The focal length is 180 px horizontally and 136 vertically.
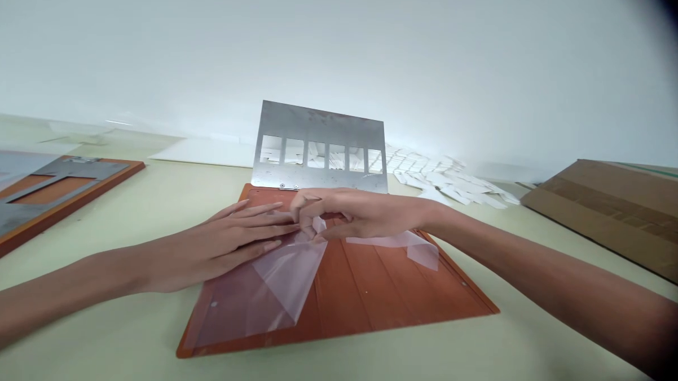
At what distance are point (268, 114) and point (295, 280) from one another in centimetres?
38.1

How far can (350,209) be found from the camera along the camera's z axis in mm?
178

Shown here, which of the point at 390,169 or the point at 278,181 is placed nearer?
the point at 278,181

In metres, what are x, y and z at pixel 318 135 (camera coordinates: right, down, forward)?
(-0.044, -0.155, 0.375)

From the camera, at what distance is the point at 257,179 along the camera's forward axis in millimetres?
309

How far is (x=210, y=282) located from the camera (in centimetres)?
15.3

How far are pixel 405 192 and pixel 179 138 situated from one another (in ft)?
2.15

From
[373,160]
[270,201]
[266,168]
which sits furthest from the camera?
[373,160]

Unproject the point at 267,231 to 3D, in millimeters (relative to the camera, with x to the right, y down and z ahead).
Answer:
(-84, 63, 198)

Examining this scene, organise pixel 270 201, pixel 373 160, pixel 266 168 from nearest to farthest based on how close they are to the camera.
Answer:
1. pixel 270 201
2. pixel 266 168
3. pixel 373 160

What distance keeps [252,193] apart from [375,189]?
9.86 inches

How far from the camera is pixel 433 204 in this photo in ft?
0.60

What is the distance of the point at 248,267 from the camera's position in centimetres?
17.4

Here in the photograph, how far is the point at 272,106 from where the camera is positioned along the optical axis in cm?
35.3

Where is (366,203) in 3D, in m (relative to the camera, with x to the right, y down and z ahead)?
(0.026, 0.017, 0.178)

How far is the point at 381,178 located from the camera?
0.41 metres

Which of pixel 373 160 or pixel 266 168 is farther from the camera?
pixel 373 160

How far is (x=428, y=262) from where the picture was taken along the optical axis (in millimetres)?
259

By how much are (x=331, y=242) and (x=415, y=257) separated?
0.389 feet

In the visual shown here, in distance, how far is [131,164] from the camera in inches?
10.83

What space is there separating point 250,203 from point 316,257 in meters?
0.15

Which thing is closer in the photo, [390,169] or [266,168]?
[266,168]

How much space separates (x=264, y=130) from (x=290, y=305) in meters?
0.36
